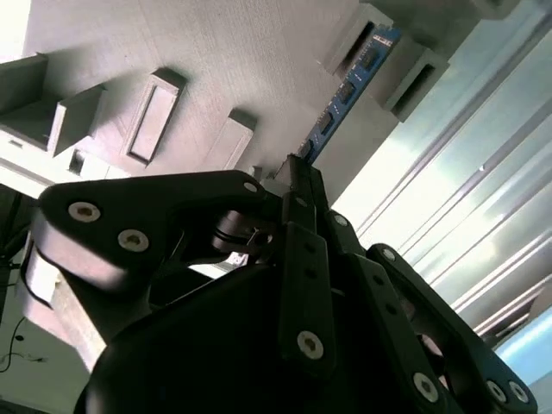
Question: Which is nearest the camera out of the spot at 371,303 and the spot at 83,51? Use a full sentence.
Answer: Looking at the spot at 371,303 and the spot at 83,51, the camera sits closer to the spot at 371,303.

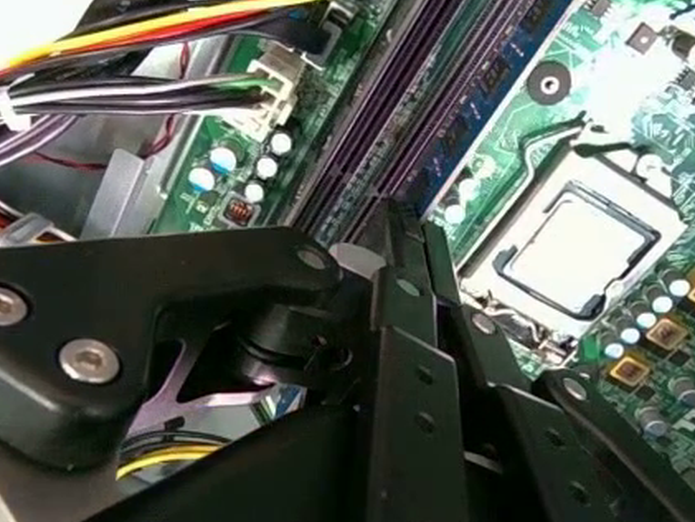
Question: Which is nearest the camera out of the spot at 98,18 and the spot at 160,222? Use a full sentence.
Answer: Looking at the spot at 98,18 and the spot at 160,222, the camera sits closer to the spot at 98,18.

